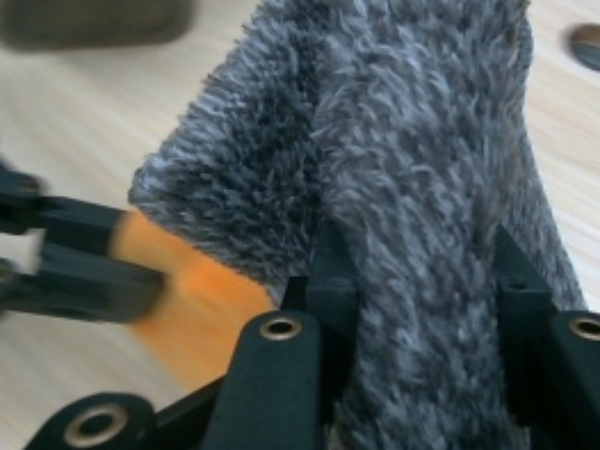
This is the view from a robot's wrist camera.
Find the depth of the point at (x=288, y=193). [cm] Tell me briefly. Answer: Estimated at 11.4 cm.
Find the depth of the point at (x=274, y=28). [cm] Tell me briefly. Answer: Estimated at 10.8 cm.
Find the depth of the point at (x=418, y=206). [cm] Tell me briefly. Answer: Estimated at 7.8 cm.
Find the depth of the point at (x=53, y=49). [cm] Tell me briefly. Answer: Estimated at 32.2 cm.
